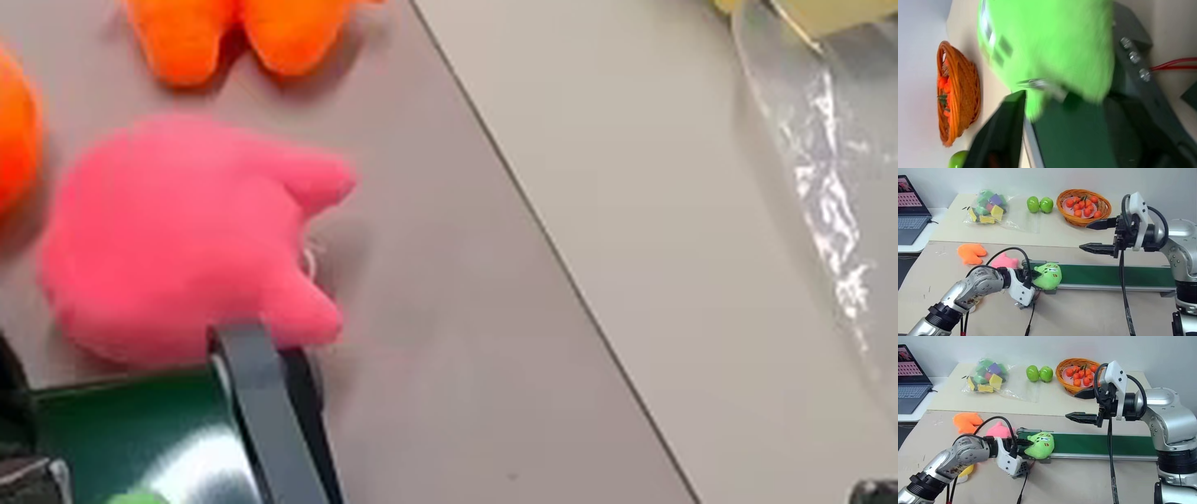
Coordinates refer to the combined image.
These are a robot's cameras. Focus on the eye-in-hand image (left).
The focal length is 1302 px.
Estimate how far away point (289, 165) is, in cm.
42.1
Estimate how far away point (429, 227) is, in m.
0.48
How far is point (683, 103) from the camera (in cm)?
53.6
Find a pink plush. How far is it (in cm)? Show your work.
Position in the image: (190, 230)
Endpoints: (45, 230), (305, 253)
Apparent span = √((305 − 45)² + (253 − 230)²) = 261 px
Real span ≈ 8.2 cm
Depth = focal length × real span ÷ apparent span = 1302 × 8.2 ÷ 261 = 40.9 cm
